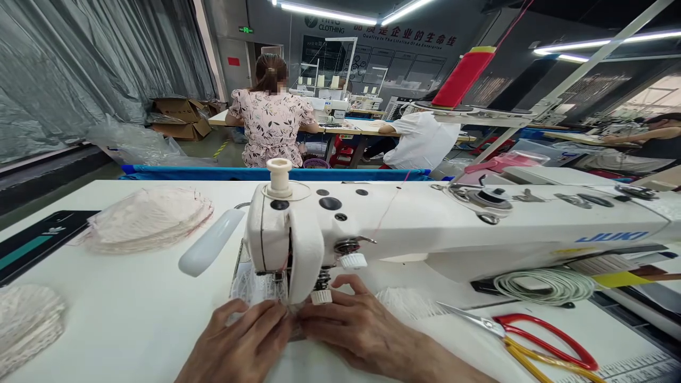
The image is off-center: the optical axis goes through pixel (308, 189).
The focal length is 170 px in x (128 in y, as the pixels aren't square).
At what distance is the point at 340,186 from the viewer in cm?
14.9

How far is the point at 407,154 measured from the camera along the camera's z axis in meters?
1.216

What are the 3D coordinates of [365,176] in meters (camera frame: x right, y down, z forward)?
(0.225, -0.070, 0.660)

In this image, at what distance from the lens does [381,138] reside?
5.043 feet

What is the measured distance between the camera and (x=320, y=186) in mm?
147

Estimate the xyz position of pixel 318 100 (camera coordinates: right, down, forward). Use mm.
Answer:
(69, -852, 1193)

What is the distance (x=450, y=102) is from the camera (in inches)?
13.04

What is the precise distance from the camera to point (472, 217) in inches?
5.26

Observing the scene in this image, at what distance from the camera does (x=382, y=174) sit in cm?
68.3

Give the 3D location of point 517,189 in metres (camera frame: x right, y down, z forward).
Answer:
(0.228, 0.000, 0.181)

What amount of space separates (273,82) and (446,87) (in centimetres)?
74.3

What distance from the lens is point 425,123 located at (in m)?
1.048

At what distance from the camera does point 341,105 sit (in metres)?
1.233

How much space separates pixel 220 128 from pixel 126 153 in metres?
2.312
